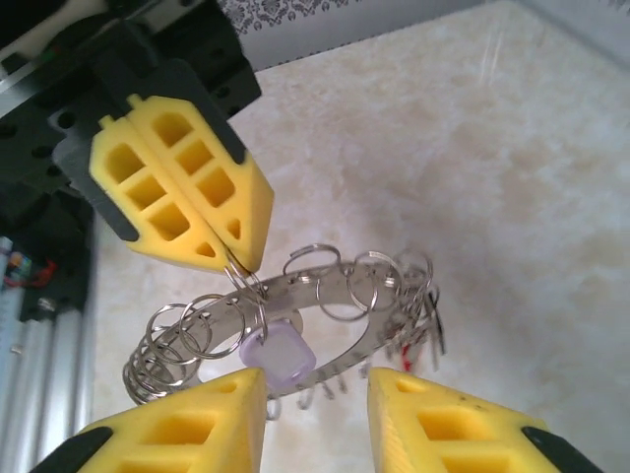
- the lilac tag fingertip range: 46 mm.
